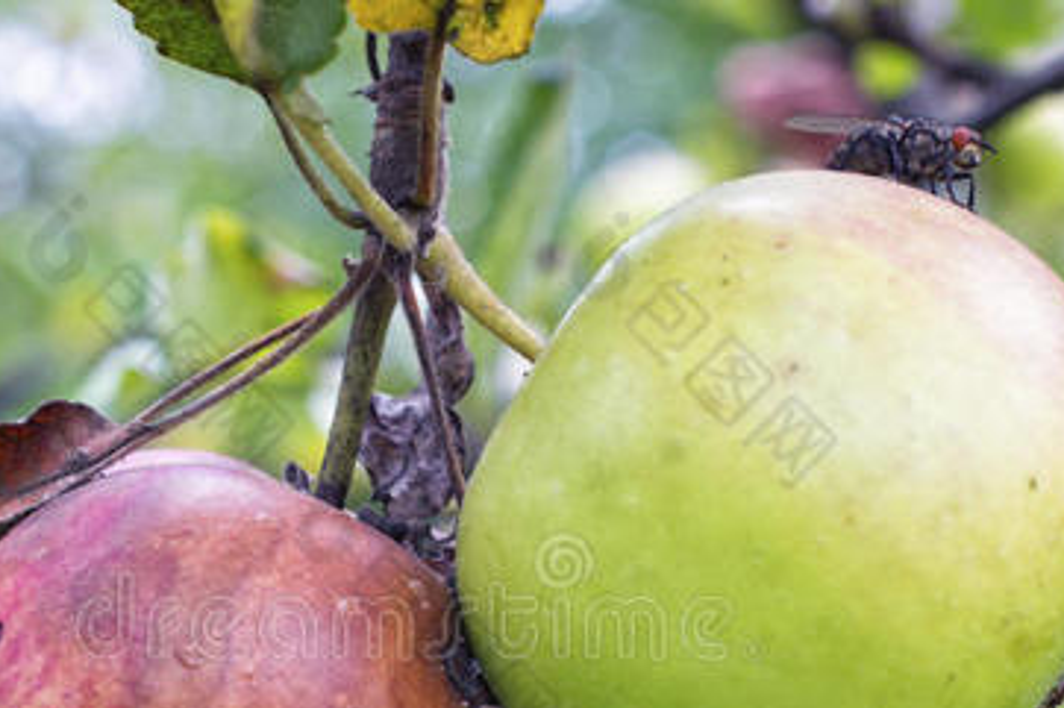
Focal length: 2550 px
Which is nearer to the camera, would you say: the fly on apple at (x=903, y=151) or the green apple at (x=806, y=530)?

green apple

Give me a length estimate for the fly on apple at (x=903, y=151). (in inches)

0.7

